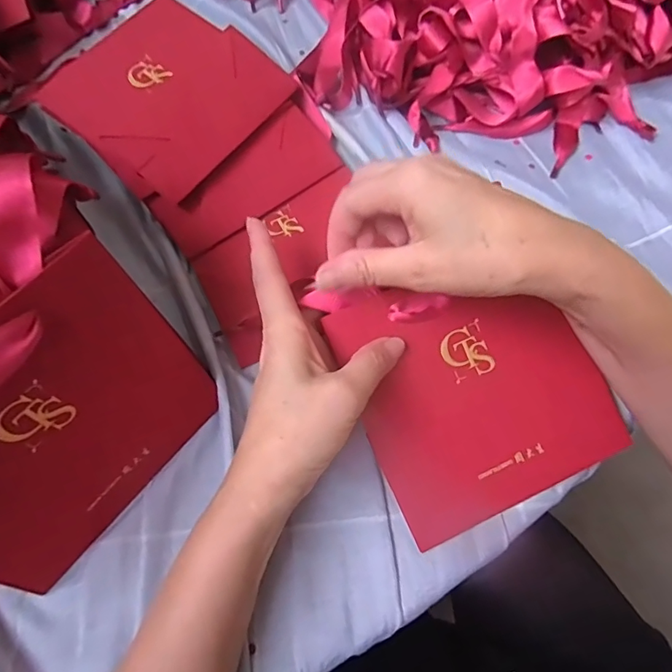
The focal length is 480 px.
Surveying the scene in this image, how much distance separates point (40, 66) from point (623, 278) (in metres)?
0.50

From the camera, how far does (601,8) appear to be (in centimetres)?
36.3

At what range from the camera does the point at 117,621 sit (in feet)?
0.79

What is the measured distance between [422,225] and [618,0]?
0.30m

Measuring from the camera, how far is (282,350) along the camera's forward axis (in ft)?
0.76

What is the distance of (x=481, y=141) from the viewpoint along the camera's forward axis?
39.3cm

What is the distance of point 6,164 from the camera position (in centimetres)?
17.3

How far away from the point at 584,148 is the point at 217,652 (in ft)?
1.40

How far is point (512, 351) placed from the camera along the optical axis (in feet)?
0.91

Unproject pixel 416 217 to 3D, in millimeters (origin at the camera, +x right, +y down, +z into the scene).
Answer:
(37, -55, 224)

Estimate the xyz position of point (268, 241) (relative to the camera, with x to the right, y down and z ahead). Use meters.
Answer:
(-0.038, -0.053, 0.269)

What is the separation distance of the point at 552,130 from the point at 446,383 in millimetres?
267

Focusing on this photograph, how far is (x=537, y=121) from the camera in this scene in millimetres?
392

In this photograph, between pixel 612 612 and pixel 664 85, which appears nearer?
pixel 664 85

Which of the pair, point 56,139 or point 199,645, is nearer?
point 199,645

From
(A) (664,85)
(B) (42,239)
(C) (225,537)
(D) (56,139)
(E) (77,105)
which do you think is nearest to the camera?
(B) (42,239)

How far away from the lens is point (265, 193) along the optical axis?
14.14 inches

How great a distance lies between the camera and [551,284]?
0.698 ft

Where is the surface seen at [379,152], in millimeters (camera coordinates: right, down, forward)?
(35, -146, 382)

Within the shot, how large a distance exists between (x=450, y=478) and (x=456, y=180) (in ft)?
0.52

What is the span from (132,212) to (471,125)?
0.28 metres

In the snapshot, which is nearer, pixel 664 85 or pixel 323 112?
pixel 323 112

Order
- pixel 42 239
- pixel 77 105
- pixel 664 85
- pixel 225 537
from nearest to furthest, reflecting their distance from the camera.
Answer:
pixel 42 239 → pixel 225 537 → pixel 77 105 → pixel 664 85
